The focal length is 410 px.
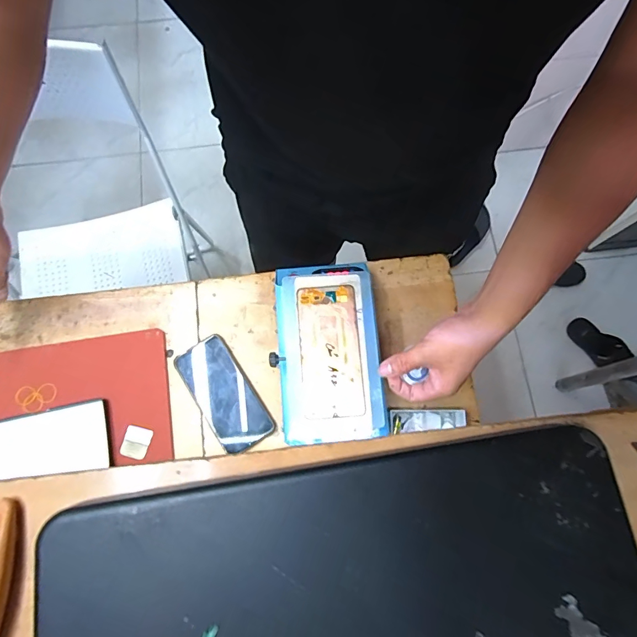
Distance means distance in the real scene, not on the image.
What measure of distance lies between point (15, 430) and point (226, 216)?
1012mm

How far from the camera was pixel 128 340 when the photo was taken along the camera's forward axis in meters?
0.62

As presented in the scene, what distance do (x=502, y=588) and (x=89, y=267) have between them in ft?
3.31

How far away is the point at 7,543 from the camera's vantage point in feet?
0.63

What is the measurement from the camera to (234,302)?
2.089ft

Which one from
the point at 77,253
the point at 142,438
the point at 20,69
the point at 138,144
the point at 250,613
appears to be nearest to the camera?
the point at 250,613

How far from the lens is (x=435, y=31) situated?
12.69 inches

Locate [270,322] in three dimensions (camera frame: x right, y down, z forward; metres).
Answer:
(-0.074, 0.005, 0.633)

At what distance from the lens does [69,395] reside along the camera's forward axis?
0.59m

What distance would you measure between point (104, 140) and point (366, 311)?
1.34 metres

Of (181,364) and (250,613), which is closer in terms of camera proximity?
(250,613)

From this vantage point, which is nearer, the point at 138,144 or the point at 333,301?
the point at 333,301

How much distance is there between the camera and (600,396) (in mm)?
1207

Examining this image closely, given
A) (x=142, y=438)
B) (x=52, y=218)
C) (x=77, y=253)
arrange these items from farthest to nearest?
(x=52, y=218) → (x=77, y=253) → (x=142, y=438)

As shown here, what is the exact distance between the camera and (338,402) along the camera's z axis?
1.537 ft

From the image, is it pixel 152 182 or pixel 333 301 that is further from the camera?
pixel 152 182

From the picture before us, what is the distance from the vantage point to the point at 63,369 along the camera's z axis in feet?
1.97

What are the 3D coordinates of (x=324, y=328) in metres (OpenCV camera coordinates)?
(0.007, 0.011, 0.492)

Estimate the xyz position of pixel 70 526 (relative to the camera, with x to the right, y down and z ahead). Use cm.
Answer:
(-10.8, 9.1, 18.1)

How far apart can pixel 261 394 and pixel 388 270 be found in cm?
27.2

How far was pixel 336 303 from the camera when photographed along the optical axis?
498 mm

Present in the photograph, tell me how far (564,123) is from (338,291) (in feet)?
0.90

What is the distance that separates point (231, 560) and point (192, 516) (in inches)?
1.00
